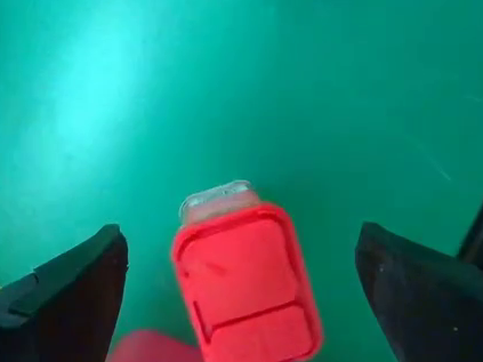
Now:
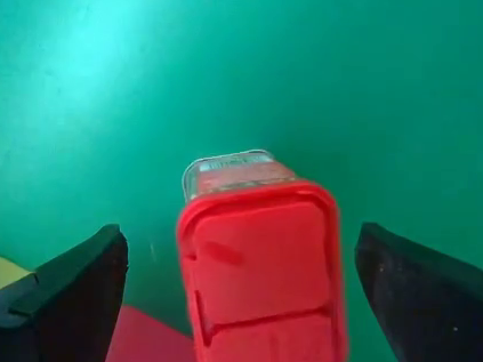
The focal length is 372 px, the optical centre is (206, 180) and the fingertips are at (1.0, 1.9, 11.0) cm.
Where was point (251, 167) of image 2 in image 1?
[227, 197]
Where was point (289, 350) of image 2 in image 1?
[274, 337]
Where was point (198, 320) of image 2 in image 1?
[198, 324]
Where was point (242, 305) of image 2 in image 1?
[231, 307]
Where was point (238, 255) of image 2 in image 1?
[221, 268]
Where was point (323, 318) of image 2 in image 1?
[297, 308]
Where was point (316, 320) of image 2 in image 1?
[292, 311]
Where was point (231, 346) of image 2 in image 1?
[227, 340]
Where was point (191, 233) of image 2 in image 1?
[183, 255]
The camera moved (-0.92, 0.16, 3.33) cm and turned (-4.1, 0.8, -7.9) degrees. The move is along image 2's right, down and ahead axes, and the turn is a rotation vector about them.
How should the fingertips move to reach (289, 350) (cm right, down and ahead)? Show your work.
Match in image 1: (274, 337)
Lens distortion: small
Corrected for the turn = (274, 337) rotated by (4.1, -0.8, 7.9) degrees = (247, 313)
Shift in x = 247 - 289 = -42 px
Pixels from centre = 247 - 206 = 41 px
Depth = (focal length · move right - pixels from centre · move ahead) / shift = (372 · (-0.92) - 41 · 3.33) / (-42) = (-342.24 - 136.53) / (-42) = -478.77 / (-42) = 11.4 cm
Right of the camera = (x - centre x) · depth / focal length = (289 - 206) · 11.4 / 372 = 2.5 cm
Down from the camera = (y - centre y) · depth / focal length = (350 - 180) · 11.4 / 372 = 5.2 cm
From the fingertips = (right, down, depth) - fingertips = (2.5, 5.2, 11.4) - (1.0, 1.9, 11.0) = (1.5, 3.3, 0.4) cm
Would the fingertips close on that exact spot? no
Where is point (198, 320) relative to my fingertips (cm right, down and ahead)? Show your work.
Match in image 1: (198, 324)
Lens distortion: small
Corrected for the turn = (198, 324) rotated by (4.1, -0.8, 7.9) degrees = (176, 292)
Shift in y = 292 - 320 = -28 px
Pixels from centre = 292 - 180 = 112 px
Depth = (focal length · move down - pixels from centre · move ahead) / shift = (372 · 0.16 - 112 · 3.33) / (-28) = (59.52 - 372.96) / (-28) = -313.44 / (-28) = 11.2 cm
Right of the camera = (x - centre x) · depth / focal length = (198 - 206) · 11.2 / 372 = -0.2 cm
Down from the camera = (y - centre y) · depth / focal length = (320 - 180) · 11.2 / 372 = 4.2 cm
From the fingertips = (right, down, depth) - fingertips = (-0.2, 4.2, 11.2) - (1.0, 1.9, 11.0) = (-1.2, 2.3, 0.2) cm
Would the fingertips close on that exact spot? no
